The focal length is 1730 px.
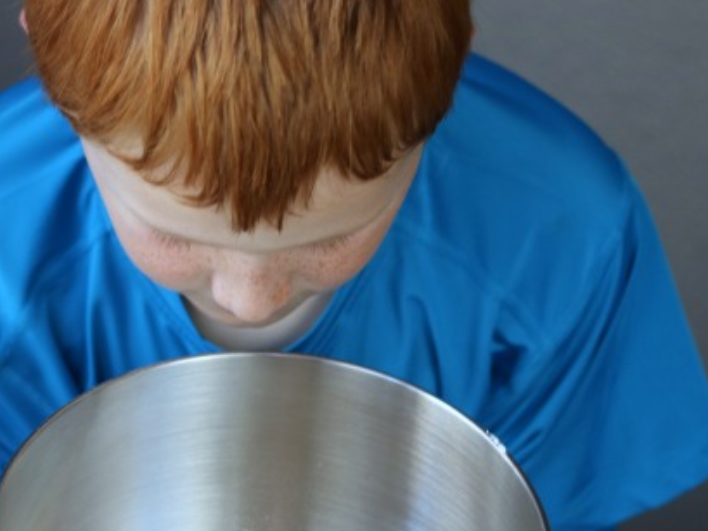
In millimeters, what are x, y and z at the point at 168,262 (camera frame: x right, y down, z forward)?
(-79, -2, 734)

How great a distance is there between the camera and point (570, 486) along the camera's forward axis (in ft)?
3.24

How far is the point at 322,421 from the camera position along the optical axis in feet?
2.58

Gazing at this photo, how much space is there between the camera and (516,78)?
959mm

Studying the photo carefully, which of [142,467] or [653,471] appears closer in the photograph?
[142,467]

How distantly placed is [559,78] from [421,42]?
689 millimetres

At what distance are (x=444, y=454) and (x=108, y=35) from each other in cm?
23

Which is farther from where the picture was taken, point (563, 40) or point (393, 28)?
point (563, 40)

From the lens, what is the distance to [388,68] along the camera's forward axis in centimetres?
67

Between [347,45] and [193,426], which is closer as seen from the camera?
[347,45]

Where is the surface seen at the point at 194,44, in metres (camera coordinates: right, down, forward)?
(-0.06, -0.08, 0.65)

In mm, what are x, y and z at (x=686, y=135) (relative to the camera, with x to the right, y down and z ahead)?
(262, -102, 1399)

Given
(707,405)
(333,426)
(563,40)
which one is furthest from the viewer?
(563,40)

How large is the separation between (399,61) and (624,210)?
28cm

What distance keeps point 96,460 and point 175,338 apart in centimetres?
15

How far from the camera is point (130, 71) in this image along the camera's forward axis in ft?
2.16

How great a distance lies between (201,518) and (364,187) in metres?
0.20

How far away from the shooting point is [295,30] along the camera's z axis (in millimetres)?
651

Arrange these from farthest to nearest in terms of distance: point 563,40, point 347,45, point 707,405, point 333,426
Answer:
1. point 563,40
2. point 707,405
3. point 333,426
4. point 347,45

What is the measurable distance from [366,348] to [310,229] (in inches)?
8.9

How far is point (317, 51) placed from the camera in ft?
2.15

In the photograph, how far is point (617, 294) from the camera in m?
0.94

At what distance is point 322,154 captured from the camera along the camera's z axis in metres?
0.68
